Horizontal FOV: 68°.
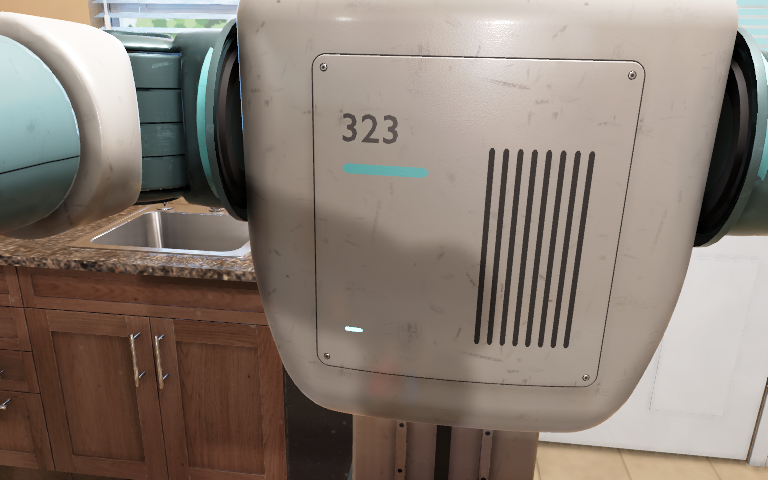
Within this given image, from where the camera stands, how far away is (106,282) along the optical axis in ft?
5.296

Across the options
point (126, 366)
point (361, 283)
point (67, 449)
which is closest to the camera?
point (361, 283)

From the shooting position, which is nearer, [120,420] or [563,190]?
[563,190]

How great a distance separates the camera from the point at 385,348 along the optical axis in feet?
1.231

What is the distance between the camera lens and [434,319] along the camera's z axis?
14.28 inches

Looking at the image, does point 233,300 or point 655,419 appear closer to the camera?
point 233,300

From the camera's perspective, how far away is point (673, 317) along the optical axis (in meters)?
2.028

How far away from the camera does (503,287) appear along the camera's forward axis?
351mm

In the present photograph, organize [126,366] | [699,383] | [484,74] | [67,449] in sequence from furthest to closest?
[699,383] → [67,449] → [126,366] → [484,74]

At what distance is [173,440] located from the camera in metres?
1.749

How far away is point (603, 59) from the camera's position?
12.11 inches

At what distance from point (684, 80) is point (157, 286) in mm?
1529

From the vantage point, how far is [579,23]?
302mm

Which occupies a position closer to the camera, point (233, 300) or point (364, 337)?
point (364, 337)

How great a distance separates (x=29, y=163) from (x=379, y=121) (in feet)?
0.579

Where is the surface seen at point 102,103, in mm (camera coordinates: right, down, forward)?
(-143, -69, 289)

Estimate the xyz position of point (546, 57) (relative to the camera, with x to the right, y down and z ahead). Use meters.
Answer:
(0.088, -0.099, 0.309)

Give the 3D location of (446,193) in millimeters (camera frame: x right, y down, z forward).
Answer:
(37, -27, 336)

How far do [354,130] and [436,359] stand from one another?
0.156 metres

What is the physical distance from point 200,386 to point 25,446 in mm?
678

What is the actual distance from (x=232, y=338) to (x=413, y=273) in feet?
4.453

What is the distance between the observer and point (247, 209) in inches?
15.49

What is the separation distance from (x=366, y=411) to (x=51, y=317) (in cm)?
159.2
